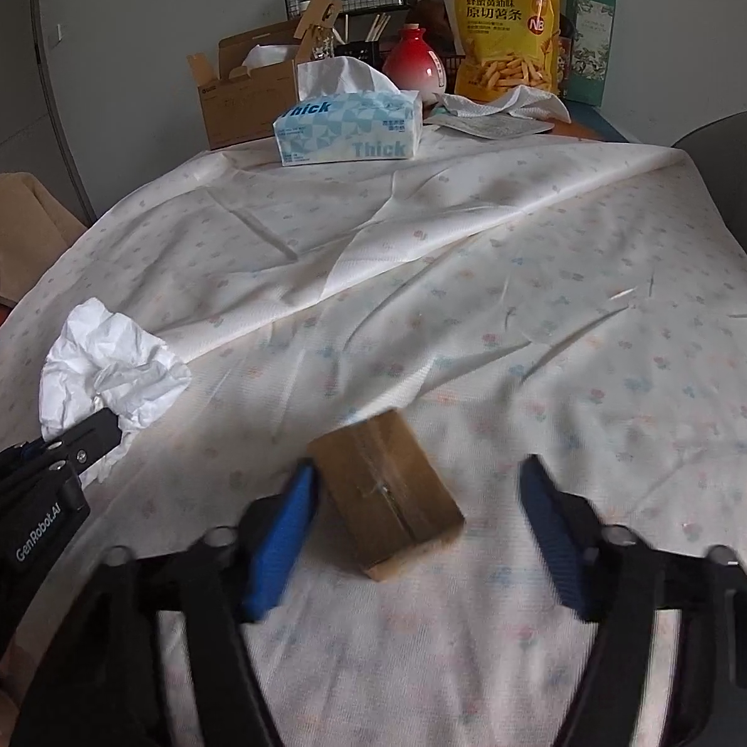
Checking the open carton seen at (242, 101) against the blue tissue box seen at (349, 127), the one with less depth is the blue tissue box.
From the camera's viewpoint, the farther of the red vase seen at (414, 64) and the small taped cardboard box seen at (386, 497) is the red vase.
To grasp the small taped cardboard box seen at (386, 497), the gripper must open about 0.03 meters.
